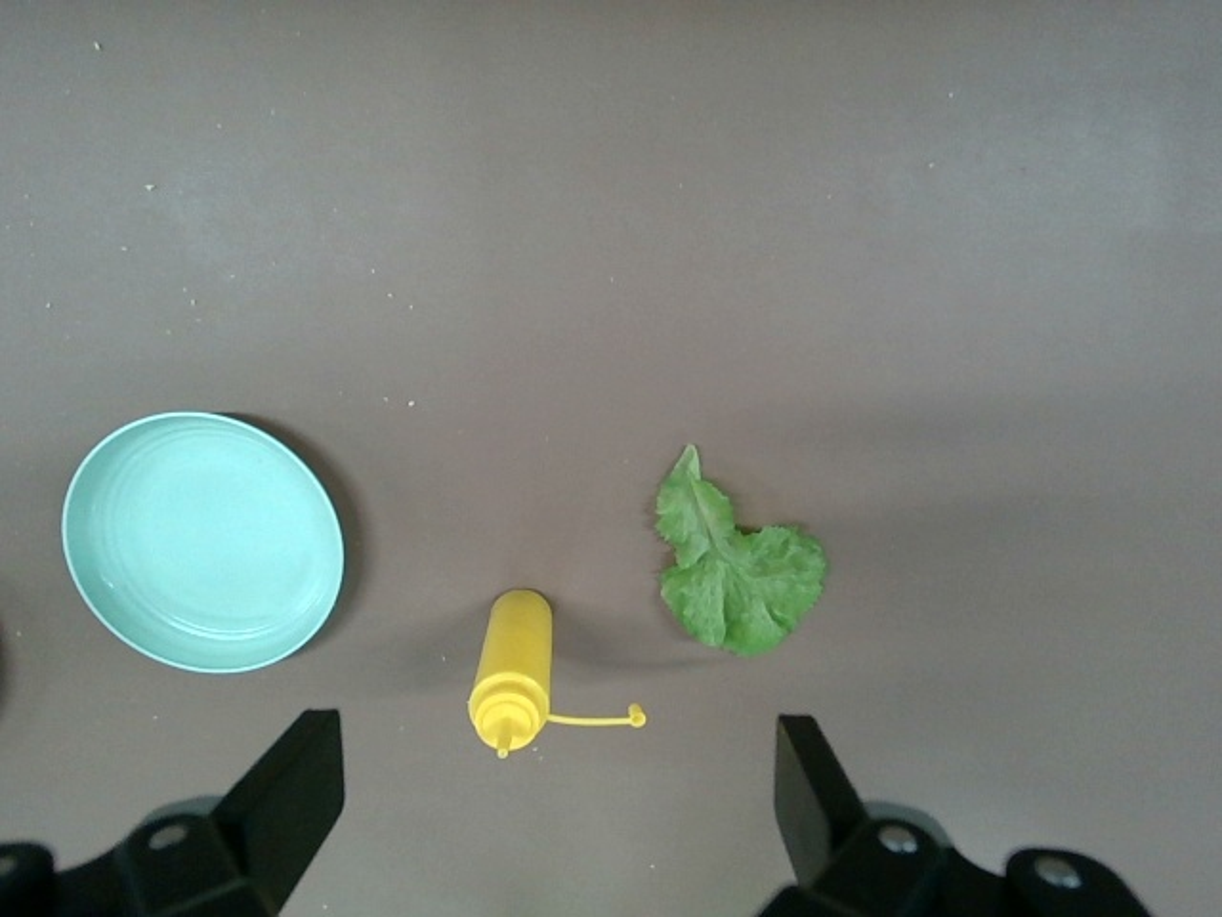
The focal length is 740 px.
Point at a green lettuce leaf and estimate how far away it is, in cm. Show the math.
Pixel: (739, 591)
Edge pixels: (657, 513), (797, 622)
Size in the image = √((797 − 657)² + (622 − 513)²) = 177 px
Actual size ≈ 14.1 cm
Depth = focal length × actual size / size in the image = 740 × 14.1 / 177 = 58.9 cm
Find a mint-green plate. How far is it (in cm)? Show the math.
Pixel: (201, 533)
Edge pixels: (63, 542), (342, 542)
Size in the image = 342 − 63 = 279 px
Actual size ≈ 20.0 cm
Depth = focal length × actual size / size in the image = 740 × 20.0 / 279 = 53.0 cm
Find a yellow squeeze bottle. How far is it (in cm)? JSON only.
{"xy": [510, 696], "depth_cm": 43.2}
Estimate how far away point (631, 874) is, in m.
0.631
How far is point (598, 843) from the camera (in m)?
0.624
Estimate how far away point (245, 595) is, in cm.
56.0
